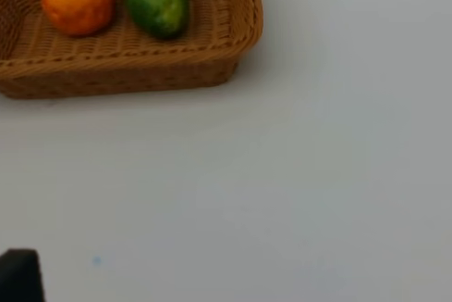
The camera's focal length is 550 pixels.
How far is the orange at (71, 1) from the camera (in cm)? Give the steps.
Actual size ≈ 7.3 cm
Edges: (42, 1), (114, 1)
Apparent size = 114 − 42 = 72 px
Distance from the camera = focal length × actual size ÷ apparent size = 550 × 7.3 ÷ 72 = 55.8 cm
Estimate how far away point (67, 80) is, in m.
0.503
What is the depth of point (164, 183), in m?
0.460
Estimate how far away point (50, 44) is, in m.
0.604
